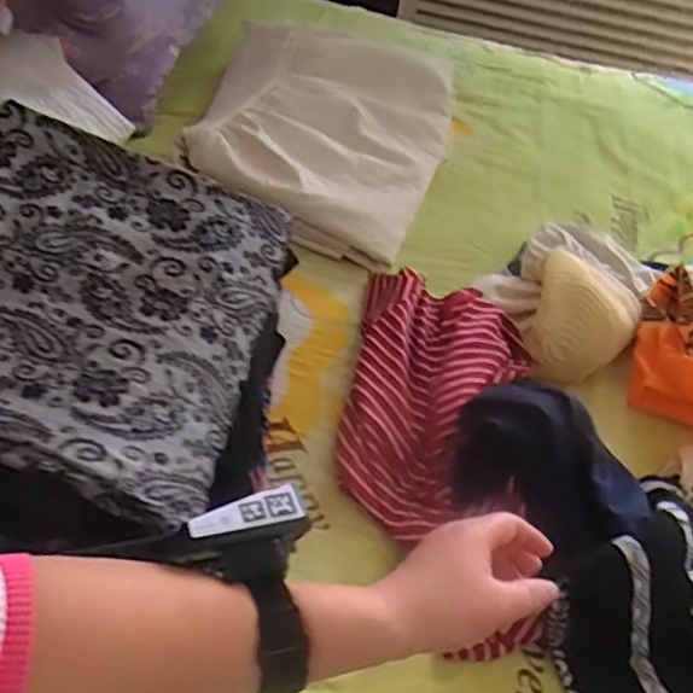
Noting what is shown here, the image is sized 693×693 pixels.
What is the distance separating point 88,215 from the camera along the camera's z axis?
60.5 cm

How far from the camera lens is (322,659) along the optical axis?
38.0 cm

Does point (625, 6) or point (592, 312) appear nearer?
point (592, 312)

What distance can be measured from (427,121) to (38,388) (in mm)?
625

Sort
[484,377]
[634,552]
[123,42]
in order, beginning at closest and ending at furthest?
[634,552] < [484,377] < [123,42]

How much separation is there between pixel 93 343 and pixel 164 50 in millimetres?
494

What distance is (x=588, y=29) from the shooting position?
5.371ft

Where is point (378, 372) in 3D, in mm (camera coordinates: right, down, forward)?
(31, 26, 703)

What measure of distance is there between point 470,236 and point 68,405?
1.781 ft

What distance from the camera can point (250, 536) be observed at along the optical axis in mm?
385

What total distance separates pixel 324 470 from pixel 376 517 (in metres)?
0.063

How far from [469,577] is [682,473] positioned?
0.328 meters

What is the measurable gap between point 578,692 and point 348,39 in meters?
0.804

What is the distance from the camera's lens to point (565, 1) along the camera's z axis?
5.346ft

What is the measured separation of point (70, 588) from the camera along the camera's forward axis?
0.340 metres

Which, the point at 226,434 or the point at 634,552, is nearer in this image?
the point at 634,552

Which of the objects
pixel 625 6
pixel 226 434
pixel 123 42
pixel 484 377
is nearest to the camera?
pixel 226 434

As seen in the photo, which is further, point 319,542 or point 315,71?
point 315,71

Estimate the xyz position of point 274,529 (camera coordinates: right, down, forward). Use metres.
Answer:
(-0.039, 0.100, 0.391)

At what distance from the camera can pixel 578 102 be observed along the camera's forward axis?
1088 mm

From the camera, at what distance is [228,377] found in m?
0.592

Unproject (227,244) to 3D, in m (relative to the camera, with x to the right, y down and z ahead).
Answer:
(-0.105, -0.090, 0.630)

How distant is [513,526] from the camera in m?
0.455
